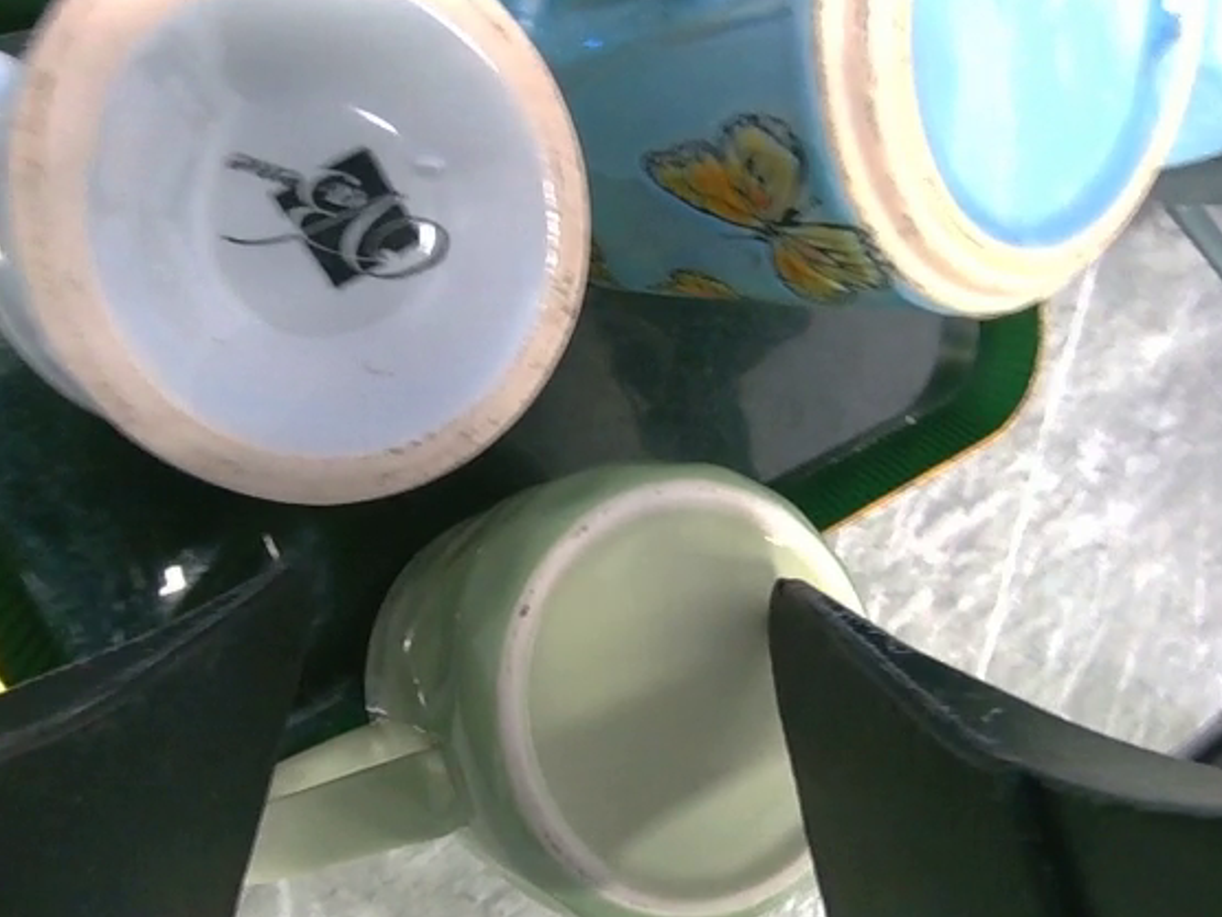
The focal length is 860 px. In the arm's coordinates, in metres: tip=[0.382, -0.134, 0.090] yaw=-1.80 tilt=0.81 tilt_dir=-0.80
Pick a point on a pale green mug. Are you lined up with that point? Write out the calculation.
Pale green mug: pixel (638, 706)
Where the gripper would land, going straight down: (534, 593)
Gap right in the picture ≈ 0.009 m
Gap up in the picture ≈ -0.014 m
Picture right, in the arm's axes = (cos(yaw), sin(yaw)) = (cos(-1.80), sin(-1.80)) = (-0.227, -0.974)
Picture up, in the arm's axes = (-sin(yaw), cos(yaw)) = (0.974, -0.227)
Move = gap right * picture right + gap up * picture up = 0.009 * (-0.227, -0.974) + (-0.014) * (0.974, -0.227) = (-0.016, -0.006) m
Target = tip + move = (0.382, -0.134) + (-0.016, -0.006) = (0.366, -0.140) m
Distance to move = sqrt((-0.016)^2 + (-0.006)^2) = 0.017 m
Lined up (within 0.02 m)? 0.017 < 0.02, so yes
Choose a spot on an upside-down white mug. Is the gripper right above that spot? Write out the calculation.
Upside-down white mug: pixel (297, 223)
Where the gripper would land, going straight down: (534, 593)
Gap right in the picture ≈ -0.040 m
Gap up in the picture ≈ 0.058 m
Picture right, in the arm's axes = (cos(yaw), sin(yaw)) = (cos(-1.80), sin(-1.80)) = (-0.227, -0.974)
Picture up, in the arm's axes = (-sin(yaw), cos(yaw)) = (0.974, -0.227)
Move = gap right * picture right + gap up * picture up = -0.040 * (-0.227, -0.974) + 0.058 * (0.974, -0.227) = (0.066, 0.026) m
Target = tip + move = (0.382, -0.134) + (0.066, 0.026) = (0.448, -0.108) m
Distance to move = sqrt(0.066^2 + 0.026^2) = 0.071 m
Lined up (within 0.02 m)? 0.071 >= 0.02, so no
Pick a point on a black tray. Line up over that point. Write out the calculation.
Black tray: pixel (924, 410)
Where the gripper would land, going straight down: (534, 593)
Gap right in the picture ≈ 0.192 m
Gap up in the picture ≈ 0.012 m
Picture right, in the arm's axes = (cos(yaw), sin(yaw)) = (cos(-1.80), sin(-1.80)) = (-0.227, -0.974)
Picture up, in the arm's axes = (-sin(yaw), cos(yaw)) = (0.974, -0.227)
Move = gap right * picture right + gap up * picture up = 0.192 * (-0.227, -0.974) + 0.012 * (0.974, -0.227) = (-0.032, -0.190) m
Target = tip + move = (0.382, -0.134) + (-0.032, -0.190) = (0.350, -0.324) m
Distance to move = sqrt((-0.032)^2 + (-0.190)^2) = 0.193 m
Already lined up (within 0.02 m)? 0.193 >= 0.02, so no
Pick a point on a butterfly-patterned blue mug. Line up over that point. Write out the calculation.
Butterfly-patterned blue mug: pixel (968, 115)
Where the gripper would land, going straight down: (534, 593)
Gap right in the picture ≈ 0.044 m
Gap up in the picture ≈ 0.075 m
Picture right, in the arm's axes = (cos(yaw), sin(yaw)) = (cos(-1.80), sin(-1.80)) = (-0.227, -0.974)
Picture up, in the arm's axes = (-sin(yaw), cos(yaw)) = (0.974, -0.227)
Move = gap right * picture right + gap up * picture up = 0.044 * (-0.227, -0.974) + 0.075 * (0.974, -0.227) = (0.063, -0.060) m
Target = tip + move = (0.382, -0.134) + (0.063, -0.060) = (0.445, -0.194) m
Distance to move = sqrt(0.063^2 + (-0.060)^2) = 0.087 m
Already lined up (within 0.02 m)? 0.087 >= 0.02, so no
